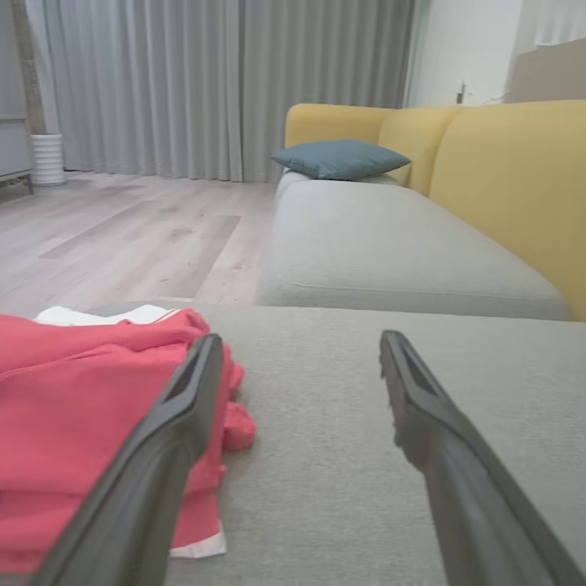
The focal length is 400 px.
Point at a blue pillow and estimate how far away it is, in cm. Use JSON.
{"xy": [329, 159], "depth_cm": 166.9}
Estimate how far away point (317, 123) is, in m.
2.693
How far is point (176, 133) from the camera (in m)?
3.497
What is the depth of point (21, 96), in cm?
279.3
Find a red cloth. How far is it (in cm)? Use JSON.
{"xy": [40, 391], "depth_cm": 20.0}
